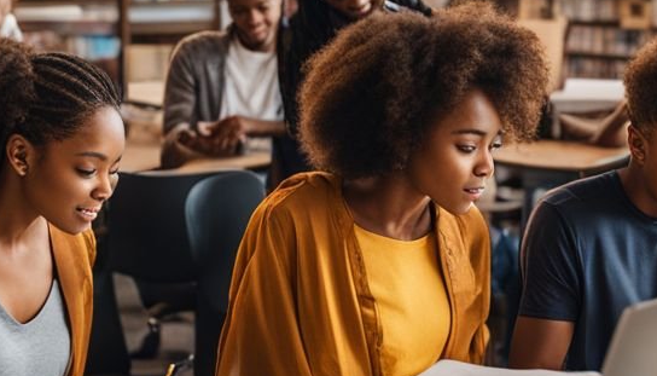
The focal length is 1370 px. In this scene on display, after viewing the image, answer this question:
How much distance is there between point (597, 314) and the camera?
2065 mm

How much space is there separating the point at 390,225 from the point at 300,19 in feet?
3.82

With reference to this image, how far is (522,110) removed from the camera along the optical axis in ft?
6.55

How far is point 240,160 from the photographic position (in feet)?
14.5

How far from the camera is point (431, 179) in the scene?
6.29 ft

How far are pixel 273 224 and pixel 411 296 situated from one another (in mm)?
227

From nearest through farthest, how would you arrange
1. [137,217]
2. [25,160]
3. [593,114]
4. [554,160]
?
[25,160], [137,217], [554,160], [593,114]

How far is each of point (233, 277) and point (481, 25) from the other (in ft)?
1.71

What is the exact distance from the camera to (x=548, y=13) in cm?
1220

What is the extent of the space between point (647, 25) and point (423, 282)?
9.92 metres

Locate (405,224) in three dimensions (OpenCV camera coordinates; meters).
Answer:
(0.11, 0.05, 2.02)

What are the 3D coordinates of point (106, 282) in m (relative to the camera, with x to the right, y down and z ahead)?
(-0.57, 0.24, 3.52)

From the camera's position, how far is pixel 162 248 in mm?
3840

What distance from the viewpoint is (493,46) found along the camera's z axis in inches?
77.4

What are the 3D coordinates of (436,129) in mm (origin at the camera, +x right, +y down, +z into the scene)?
(151, -82, 1917)

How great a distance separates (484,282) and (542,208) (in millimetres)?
145

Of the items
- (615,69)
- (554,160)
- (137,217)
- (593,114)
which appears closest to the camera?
(137,217)

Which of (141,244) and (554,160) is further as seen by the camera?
(554,160)

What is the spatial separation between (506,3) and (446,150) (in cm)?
1082

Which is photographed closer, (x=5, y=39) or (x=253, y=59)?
(x=5, y=39)

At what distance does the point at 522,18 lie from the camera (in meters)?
12.0

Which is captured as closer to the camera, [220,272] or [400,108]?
[400,108]

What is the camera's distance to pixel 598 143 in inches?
200
